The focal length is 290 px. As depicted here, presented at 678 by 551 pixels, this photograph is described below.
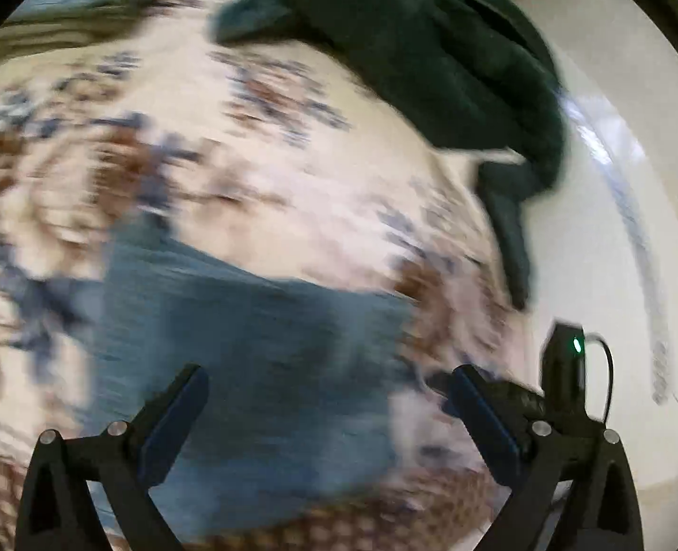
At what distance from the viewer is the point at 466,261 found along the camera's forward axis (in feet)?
1.576

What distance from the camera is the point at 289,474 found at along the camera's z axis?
22.2cm

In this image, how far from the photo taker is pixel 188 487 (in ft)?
0.561

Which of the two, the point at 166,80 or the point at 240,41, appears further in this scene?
the point at 240,41

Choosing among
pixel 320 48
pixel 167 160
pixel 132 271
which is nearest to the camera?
pixel 132 271

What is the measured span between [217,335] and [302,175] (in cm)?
22.1

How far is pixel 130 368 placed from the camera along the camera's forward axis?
7.12 inches

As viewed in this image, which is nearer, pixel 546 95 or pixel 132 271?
pixel 132 271

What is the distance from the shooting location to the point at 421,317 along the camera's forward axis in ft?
1.241

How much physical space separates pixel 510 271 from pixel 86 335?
25.45 inches

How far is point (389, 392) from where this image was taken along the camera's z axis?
308 millimetres

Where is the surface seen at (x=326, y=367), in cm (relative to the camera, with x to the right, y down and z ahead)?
(-1.2, 9.1, 27.7)

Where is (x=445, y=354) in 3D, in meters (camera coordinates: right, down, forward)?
(0.152, 0.112, 0.383)

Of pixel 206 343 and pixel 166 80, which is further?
pixel 166 80

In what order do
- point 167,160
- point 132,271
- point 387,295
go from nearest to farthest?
point 132,271, point 167,160, point 387,295

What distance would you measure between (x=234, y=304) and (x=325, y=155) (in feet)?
0.794

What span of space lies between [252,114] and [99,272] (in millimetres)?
275

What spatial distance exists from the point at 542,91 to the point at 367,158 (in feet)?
1.548

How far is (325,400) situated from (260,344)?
0.086 metres

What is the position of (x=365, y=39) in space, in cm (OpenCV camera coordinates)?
(5.0, -40.9, 37.7)

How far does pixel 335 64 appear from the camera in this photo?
47.1cm

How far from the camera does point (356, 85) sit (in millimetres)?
478

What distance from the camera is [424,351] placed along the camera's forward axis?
36.1 cm
